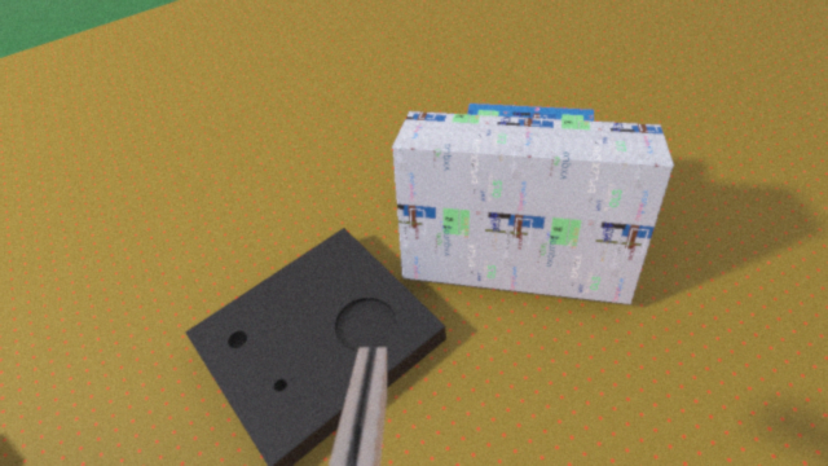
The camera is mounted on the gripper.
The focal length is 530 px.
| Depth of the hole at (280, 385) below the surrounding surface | 1.1 centimeters |
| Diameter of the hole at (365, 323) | 3.7 centimeters |
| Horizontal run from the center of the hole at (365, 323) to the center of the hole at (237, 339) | 7.7 centimeters |
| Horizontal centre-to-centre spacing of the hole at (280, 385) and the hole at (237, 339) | 4.3 centimeters |
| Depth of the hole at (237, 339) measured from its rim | 0.7 centimeters |
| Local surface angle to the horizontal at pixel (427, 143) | 11° |
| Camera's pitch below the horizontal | 50° |
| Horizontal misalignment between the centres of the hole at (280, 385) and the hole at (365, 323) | 5.9 centimeters |
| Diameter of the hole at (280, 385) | 0.8 centimeters |
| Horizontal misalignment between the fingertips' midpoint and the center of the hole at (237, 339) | 13.4 centimeters |
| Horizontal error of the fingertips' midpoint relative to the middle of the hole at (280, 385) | 9.1 centimeters |
